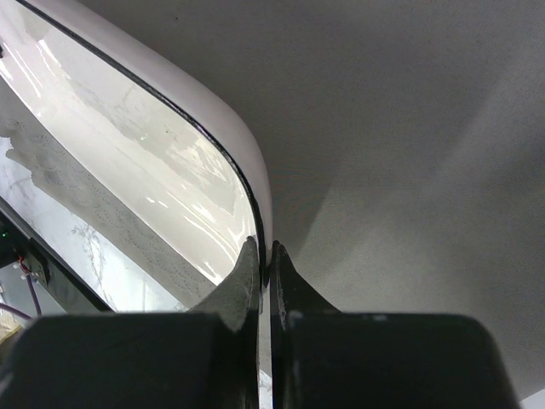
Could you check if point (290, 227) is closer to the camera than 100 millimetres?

No

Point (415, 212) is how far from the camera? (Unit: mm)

148 millimetres

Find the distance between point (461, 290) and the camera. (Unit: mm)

149 millimetres

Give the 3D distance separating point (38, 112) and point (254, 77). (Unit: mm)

195 millimetres

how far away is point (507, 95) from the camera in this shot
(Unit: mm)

112 millimetres

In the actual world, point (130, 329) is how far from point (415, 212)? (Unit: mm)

139 millimetres

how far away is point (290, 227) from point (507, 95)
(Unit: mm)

118 millimetres

